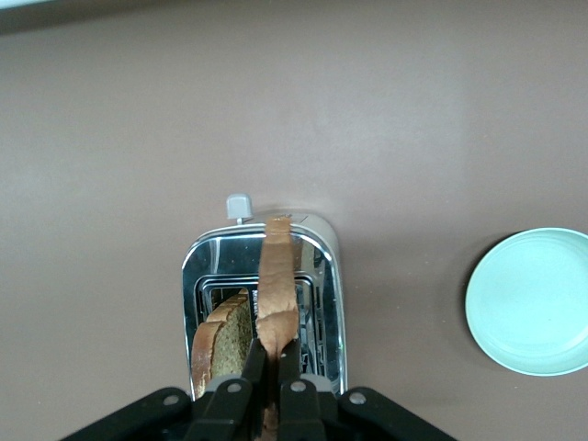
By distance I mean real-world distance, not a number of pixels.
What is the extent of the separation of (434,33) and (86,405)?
2.483ft

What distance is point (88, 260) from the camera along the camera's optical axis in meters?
0.543

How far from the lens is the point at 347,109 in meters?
0.479

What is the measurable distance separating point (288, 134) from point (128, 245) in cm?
29.2

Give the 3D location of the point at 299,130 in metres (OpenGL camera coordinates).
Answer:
(0.003, 0.130, -0.489)

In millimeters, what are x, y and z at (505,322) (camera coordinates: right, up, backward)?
(285, -134, -482)

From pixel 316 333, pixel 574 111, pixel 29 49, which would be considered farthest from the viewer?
pixel 29 49

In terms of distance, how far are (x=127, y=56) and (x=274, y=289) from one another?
488 millimetres

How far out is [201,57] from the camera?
492mm

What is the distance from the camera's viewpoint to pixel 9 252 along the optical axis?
556 millimetres

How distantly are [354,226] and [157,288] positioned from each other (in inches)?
12.09

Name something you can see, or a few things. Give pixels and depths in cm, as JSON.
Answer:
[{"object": "brown toast slice", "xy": [277, 289], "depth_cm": 17.0}]

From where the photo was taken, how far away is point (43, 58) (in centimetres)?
51.7

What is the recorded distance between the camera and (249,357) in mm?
142

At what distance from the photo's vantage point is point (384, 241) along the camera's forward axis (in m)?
0.493

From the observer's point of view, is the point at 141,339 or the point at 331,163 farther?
the point at 141,339

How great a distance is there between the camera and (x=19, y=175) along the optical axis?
541mm

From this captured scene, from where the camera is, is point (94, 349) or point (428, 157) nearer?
point (428, 157)
